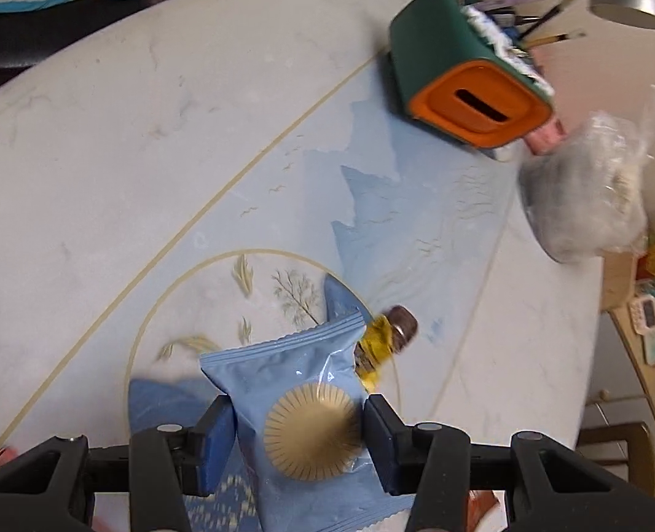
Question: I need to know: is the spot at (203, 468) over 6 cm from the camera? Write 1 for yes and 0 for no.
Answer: 1

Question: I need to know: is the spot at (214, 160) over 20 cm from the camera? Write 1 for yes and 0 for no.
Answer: 1

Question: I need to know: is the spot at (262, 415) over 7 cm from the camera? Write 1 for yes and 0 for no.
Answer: 1

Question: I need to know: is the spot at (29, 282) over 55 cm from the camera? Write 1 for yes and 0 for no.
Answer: 0

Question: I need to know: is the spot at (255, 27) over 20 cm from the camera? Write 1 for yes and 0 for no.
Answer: 1

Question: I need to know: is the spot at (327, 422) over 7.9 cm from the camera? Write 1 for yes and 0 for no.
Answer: 1

